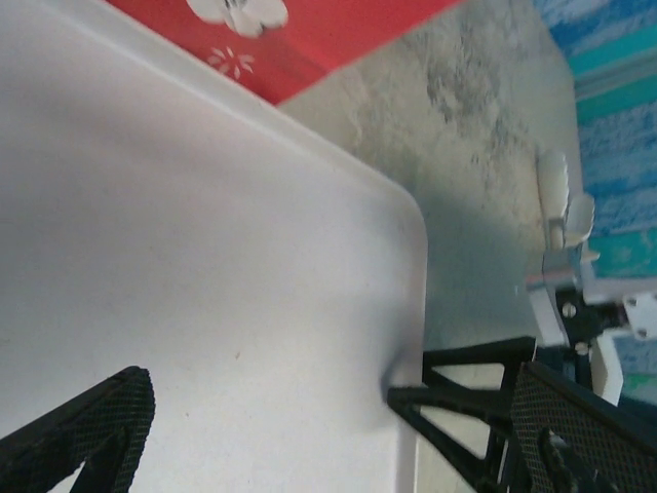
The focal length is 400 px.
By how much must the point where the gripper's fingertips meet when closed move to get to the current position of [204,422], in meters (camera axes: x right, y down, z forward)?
(-0.053, 0.040, 0.071)

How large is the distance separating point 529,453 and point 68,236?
154 millimetres

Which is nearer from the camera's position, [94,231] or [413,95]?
[94,231]

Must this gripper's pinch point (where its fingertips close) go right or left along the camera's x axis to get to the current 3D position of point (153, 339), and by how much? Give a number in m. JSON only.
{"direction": "left", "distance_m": 0.070}

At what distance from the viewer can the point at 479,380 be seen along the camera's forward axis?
346mm

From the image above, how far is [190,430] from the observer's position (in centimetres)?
16.1

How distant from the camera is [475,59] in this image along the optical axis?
16.69 inches

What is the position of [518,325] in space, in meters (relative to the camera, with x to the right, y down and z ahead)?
(0.200, 0.083, 0.423)

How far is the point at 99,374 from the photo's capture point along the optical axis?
0.462 ft

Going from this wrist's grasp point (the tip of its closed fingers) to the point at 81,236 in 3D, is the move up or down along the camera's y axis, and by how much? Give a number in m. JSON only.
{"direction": "up", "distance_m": 0.037}

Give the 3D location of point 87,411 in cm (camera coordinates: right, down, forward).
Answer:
(-4.4, 3.0, 7.2)

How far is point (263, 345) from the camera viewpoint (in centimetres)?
19.1

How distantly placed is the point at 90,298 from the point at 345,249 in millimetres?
138

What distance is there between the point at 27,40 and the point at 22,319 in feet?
0.313

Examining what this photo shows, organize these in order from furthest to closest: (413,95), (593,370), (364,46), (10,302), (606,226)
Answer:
(606,226), (413,95), (593,370), (364,46), (10,302)

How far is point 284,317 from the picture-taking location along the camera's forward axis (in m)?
0.202

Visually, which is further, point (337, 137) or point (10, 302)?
point (337, 137)

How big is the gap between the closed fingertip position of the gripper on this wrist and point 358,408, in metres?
0.151

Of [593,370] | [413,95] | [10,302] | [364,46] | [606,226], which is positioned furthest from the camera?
[606,226]

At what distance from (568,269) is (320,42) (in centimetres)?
14.8

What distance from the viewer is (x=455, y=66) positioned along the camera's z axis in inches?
15.17

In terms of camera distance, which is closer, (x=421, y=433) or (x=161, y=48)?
(x=161, y=48)

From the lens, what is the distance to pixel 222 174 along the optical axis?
18.7 cm

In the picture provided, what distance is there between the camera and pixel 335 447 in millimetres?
217

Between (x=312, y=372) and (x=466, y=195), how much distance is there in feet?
0.776

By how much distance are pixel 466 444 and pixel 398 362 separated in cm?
11.5

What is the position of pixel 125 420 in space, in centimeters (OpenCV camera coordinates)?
(-4.3, 3.7, 8.4)
